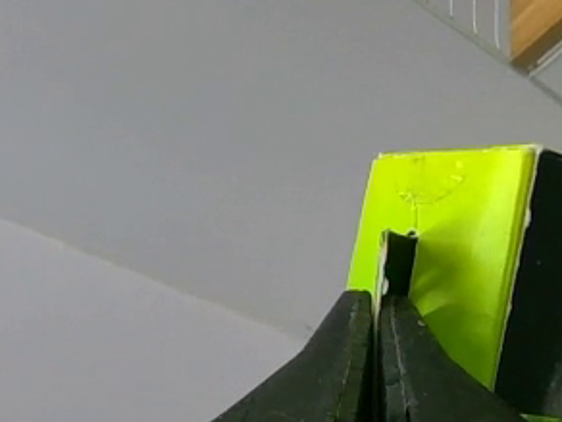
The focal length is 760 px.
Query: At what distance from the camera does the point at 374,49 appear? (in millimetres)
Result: 632 mm
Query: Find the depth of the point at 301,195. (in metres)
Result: 0.796 m
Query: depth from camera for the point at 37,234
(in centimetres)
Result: 92.0 cm
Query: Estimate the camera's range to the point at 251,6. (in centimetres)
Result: 61.8 cm
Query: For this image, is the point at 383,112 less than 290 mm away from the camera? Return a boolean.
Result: false
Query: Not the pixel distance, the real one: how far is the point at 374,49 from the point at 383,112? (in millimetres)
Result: 72 mm
